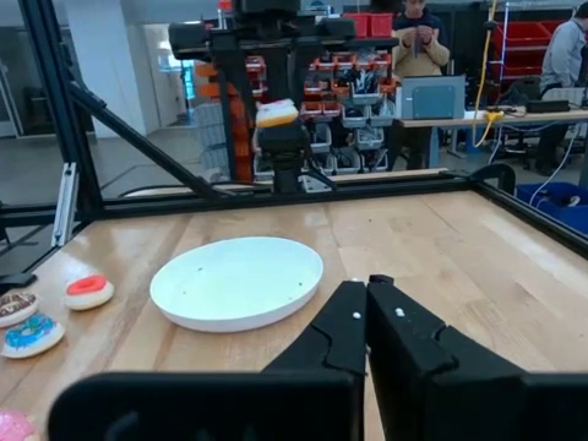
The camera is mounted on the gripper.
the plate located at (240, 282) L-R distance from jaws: left by 4.5 in
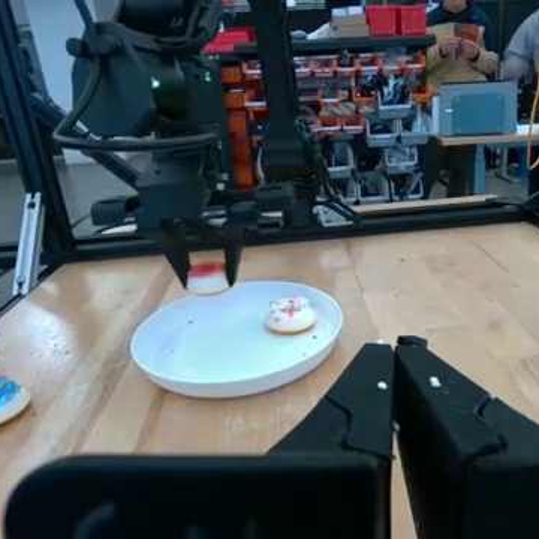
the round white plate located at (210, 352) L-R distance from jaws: left by 5.4 in
